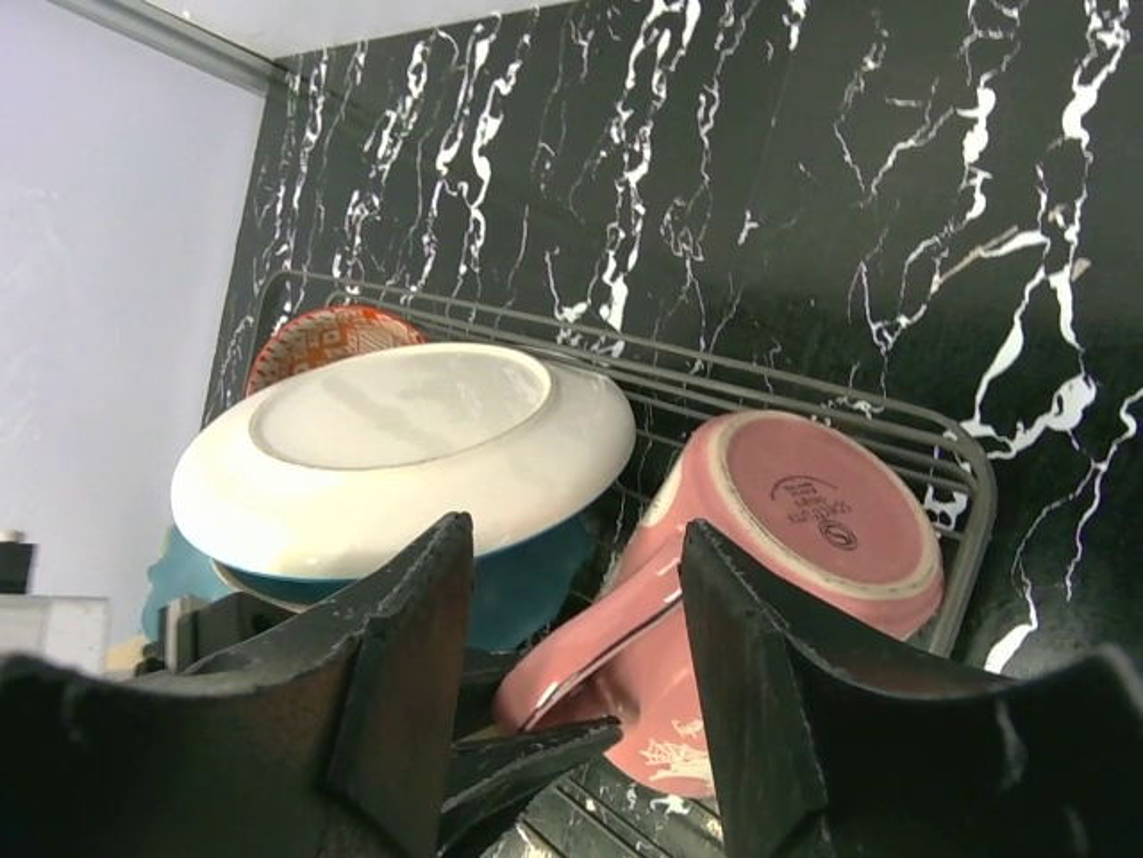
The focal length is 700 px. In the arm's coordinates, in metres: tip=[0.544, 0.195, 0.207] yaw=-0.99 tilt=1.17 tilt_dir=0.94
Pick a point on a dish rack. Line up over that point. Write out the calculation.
Dish rack: pixel (675, 385)
Going straight down, the gripper lands at: (867, 539)
Error right in the picture ≈ -0.091 m
Error up in the picture ≈ 0.081 m
Picture right, in the arm's axes = (cos(yaw), sin(yaw)) = (cos(-0.99), sin(-0.99)) = (0.549, -0.836)
Picture up, in the arm's axes = (-sin(yaw), cos(yaw)) = (0.836, 0.549)
Move = error right × picture right + error up × picture up = -0.091 × (0.549, -0.836) + 0.081 × (0.836, 0.549) = (0.018, 0.121) m
New position = tip + move = (0.544, 0.195) + (0.018, 0.121) = (0.562, 0.316) m
Distance to move = √(0.018² + 0.121²) = 0.122 m
Lined up before moving (within 0.02 m)? 0.122 ≥ 0.02, so no
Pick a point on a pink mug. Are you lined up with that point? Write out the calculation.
Pink mug: pixel (779, 481)
Going straight down, the gripper lands at: (867, 539)
Error right in the picture ≈ 0.010 m (as if seen from straight overhead; perspective puts the point's pixel left of the landing spot)
Error up in the picture ≈ 0.015 m
Picture right, in the arm's axes = (cos(yaw), sin(yaw)) = (cos(-0.99), sin(-0.99)) = (0.549, -0.836)
Picture up, in the arm's axes = (-sin(yaw), cos(yaw)) = (0.836, 0.549)
Move = error right × picture right + error up × picture up = 0.010 × (0.549, -0.836) + 0.015 × (0.836, 0.549) = (0.018, 0.000) m
New position = tip + move = (0.544, 0.195) + (0.018, 0.000) = (0.562, 0.195) m
Distance to move = √(0.018² + 0.000²) = 0.018 m
Lined up (within 0.02 m)? 0.018 < 0.02, so yes
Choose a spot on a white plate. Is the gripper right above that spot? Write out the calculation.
White plate: pixel (327, 469)
Going straight down, the gripper lands at: (867, 539)
Error right in the picture ≈ -0.135 m
Error up in the picture ≈ 0.026 m
Picture right, in the arm's axes = (cos(yaw), sin(yaw)) = (cos(-0.99), sin(-0.99)) = (0.549, -0.836)
Picture up, in the arm's axes = (-sin(yaw), cos(yaw)) = (0.836, 0.549)
Move = error right × picture right + error up × picture up = -0.135 × (0.549, -0.836) + 0.026 × (0.836, 0.549) = (-0.052, 0.127) m
New position = tip + move = (0.544, 0.195) + (-0.052, 0.127) = (0.492, 0.322) m
Distance to move = √((-0.052)² + 0.127²) = 0.137 m
Lined up (within 0.02 m)? 0.137 ≥ 0.02, so no
